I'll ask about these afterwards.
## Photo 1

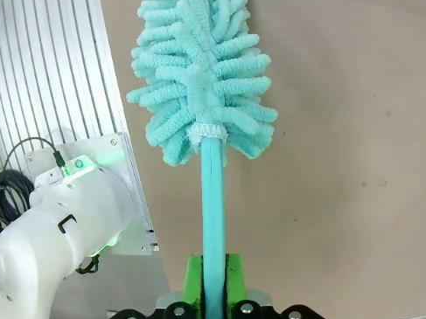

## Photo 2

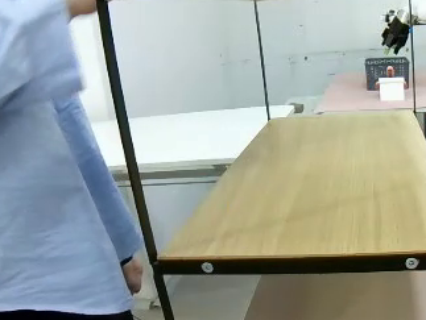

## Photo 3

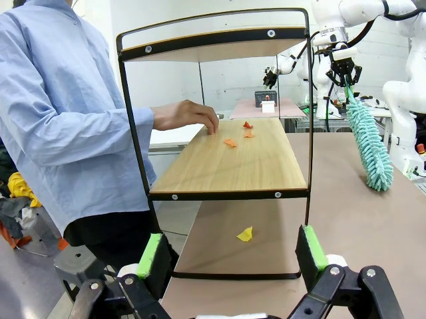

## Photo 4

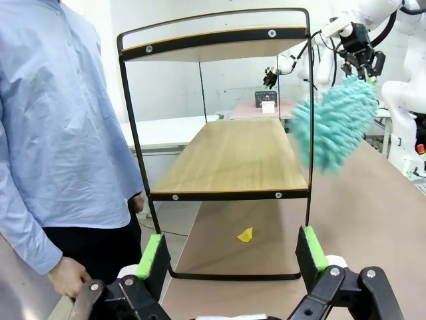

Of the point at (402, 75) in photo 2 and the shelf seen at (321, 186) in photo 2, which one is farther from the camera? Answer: point at (402, 75) in photo 2
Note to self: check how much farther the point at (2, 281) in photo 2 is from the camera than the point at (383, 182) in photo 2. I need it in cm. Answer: 9.0
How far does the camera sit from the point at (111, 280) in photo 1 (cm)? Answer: 114.7
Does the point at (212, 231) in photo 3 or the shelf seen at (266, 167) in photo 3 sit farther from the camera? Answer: point at (212, 231) in photo 3
